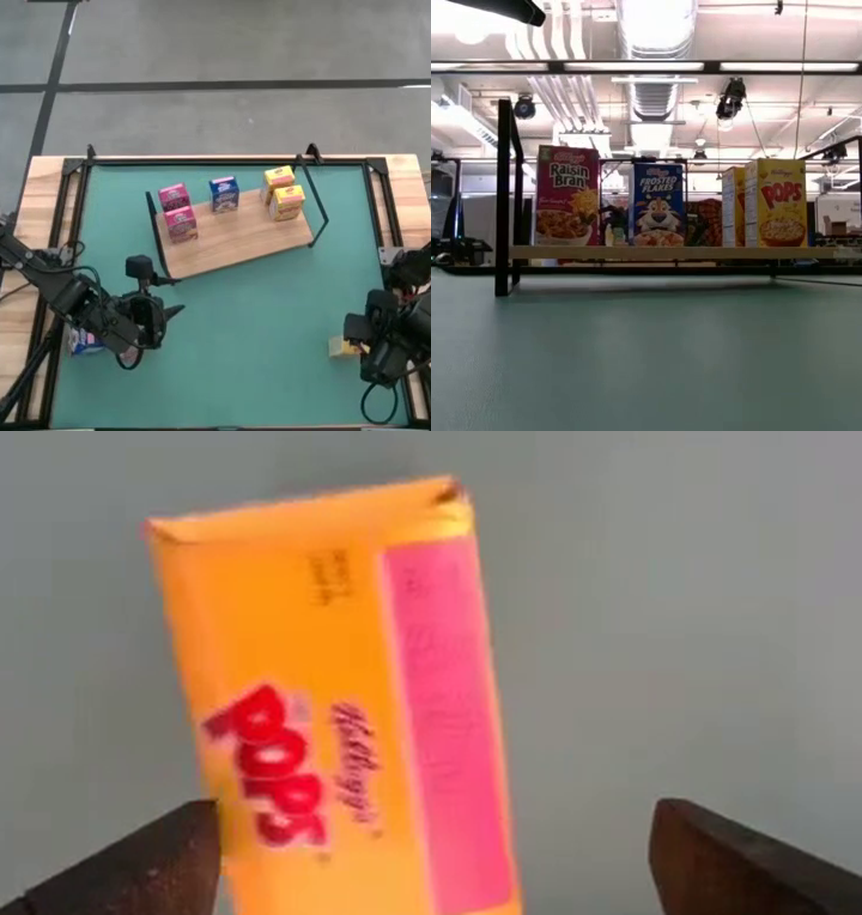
whether the flat yellow box @ <350, 718> is farther from the viewer than pixel <445, 461> -> No.
Tell me how far it is between pixel <781, 534> and pixel <662, 772>. Use inches. Digits only. -> 2.9
camera to pixel <129, 667> distance pls
Use inches. Digits only. -> 9.1
Find out if pixel <781, 534> is farther than 5.4 inches from the camera -> Yes.
Between pixel <711, 520> and the flat yellow box @ <350, 718>, what's the distance in inches? Digits only. -> 6.1
Checking: how far is pixel <662, 772> from my camera right now in inches? Digits only. -> 8.7
Using depth, how far is pixel <546, 464> from pixel <445, 461> in inches? Digits only. -> 1.1
How far does pixel <546, 464> lie from the point of view of this shot in inches? Digits only. -> 8.6
